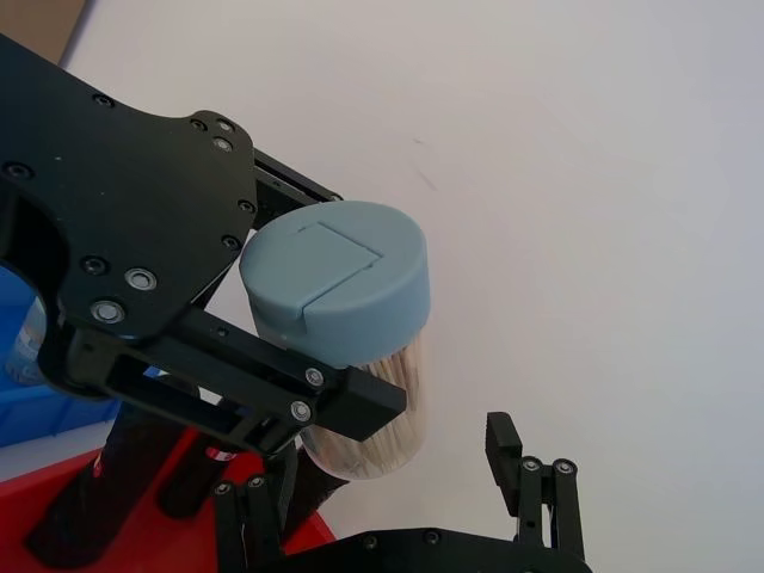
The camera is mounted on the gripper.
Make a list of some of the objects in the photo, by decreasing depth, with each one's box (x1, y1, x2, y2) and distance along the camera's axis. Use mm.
- clear plastic bottle: [6, 298, 47, 386], 406 mm
- black bottle: [156, 435, 240, 519], 380 mm
- red plastic bin: [0, 431, 334, 573], 376 mm
- black bottle: [282, 449, 349, 541], 365 mm
- black bottle: [25, 403, 185, 568], 312 mm

